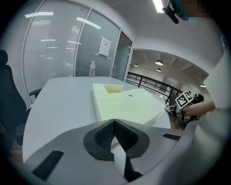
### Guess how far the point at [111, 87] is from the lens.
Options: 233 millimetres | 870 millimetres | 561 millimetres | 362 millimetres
362 millimetres

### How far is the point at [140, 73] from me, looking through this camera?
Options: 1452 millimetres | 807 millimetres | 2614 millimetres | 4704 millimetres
4704 millimetres

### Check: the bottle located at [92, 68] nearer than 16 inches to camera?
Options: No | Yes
No

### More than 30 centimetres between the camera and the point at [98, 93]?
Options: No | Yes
No

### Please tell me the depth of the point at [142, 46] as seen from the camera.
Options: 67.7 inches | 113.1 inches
67.7 inches

